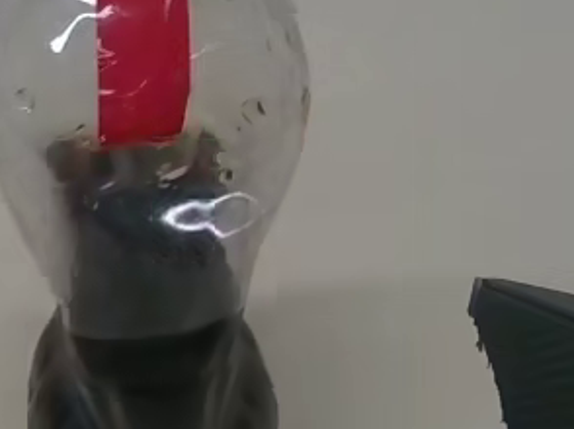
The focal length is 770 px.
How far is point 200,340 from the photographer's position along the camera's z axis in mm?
139

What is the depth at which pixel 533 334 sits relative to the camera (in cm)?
9.3

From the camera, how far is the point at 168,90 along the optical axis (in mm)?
116

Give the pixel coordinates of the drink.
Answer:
(153,406)

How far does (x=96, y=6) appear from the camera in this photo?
108 mm

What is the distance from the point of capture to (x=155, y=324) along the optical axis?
5.21 inches

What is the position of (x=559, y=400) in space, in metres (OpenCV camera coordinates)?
(0.029, 0.020, 0.088)

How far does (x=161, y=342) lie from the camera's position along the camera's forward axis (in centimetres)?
13.5

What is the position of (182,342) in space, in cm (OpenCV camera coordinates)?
(-1.9, 2.3, 13.7)

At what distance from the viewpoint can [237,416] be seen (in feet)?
0.528

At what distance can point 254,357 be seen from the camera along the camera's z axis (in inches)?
6.94
